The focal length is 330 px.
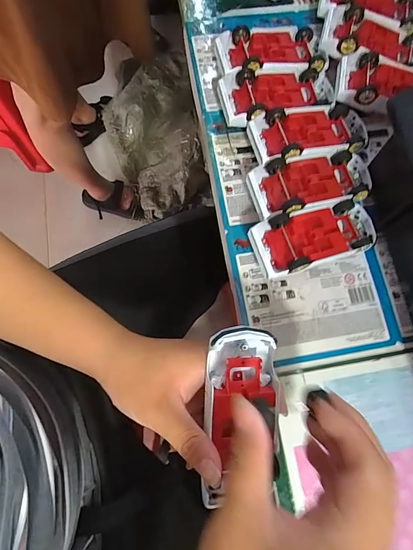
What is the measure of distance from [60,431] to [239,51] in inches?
17.73

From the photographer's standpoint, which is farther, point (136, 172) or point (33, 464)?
point (136, 172)

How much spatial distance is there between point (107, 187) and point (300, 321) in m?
0.820

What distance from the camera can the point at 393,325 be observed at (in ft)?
1.081

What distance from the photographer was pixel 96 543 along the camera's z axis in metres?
0.337

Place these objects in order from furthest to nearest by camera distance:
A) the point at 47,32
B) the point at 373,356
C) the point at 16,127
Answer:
the point at 16,127 → the point at 47,32 → the point at 373,356

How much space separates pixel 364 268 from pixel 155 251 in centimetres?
31.8

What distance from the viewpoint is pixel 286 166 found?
33.5 centimetres

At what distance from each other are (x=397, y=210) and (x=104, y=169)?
983mm

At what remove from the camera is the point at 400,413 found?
1.014ft

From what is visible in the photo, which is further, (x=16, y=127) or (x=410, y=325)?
(x=16, y=127)

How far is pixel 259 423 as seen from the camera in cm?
18.8

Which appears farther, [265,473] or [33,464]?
[33,464]

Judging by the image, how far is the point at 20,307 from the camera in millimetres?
288

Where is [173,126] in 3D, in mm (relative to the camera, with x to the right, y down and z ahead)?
(-99, -453, 1014)

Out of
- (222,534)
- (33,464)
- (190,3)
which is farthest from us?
(190,3)

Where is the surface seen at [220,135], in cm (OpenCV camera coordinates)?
(1.6, -15.7, 37.4)

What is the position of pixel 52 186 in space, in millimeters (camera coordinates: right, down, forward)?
(-510, -296, 1104)

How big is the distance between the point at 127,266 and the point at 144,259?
0.029 metres

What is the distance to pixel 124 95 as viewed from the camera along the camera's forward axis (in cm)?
102.9

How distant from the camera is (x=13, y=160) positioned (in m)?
1.077

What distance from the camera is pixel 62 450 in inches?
12.33

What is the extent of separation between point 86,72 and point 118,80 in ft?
1.936
